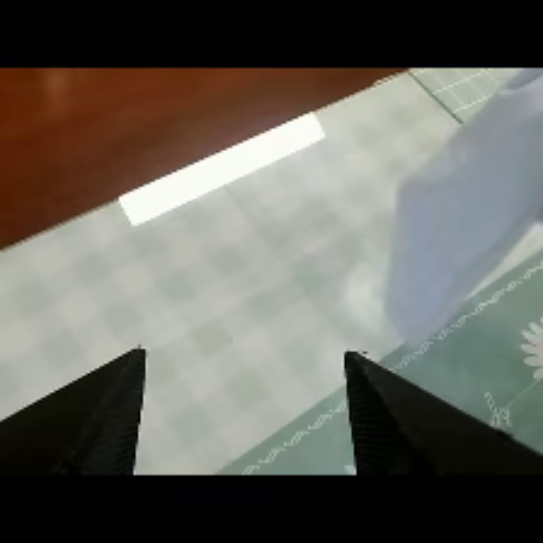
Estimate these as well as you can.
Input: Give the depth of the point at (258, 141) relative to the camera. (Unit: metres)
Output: Somewhere near 0.846 metres.
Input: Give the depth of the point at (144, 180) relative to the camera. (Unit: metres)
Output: Somewhere near 0.795 metres.
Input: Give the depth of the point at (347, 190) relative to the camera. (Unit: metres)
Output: Somewhere near 0.823 metres.
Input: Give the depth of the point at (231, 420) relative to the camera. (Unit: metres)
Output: Somewhere near 0.644 metres.
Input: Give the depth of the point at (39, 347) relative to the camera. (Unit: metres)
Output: Somewhere near 0.653 metres.
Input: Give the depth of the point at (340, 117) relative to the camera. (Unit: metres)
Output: Somewhere near 0.892 metres.
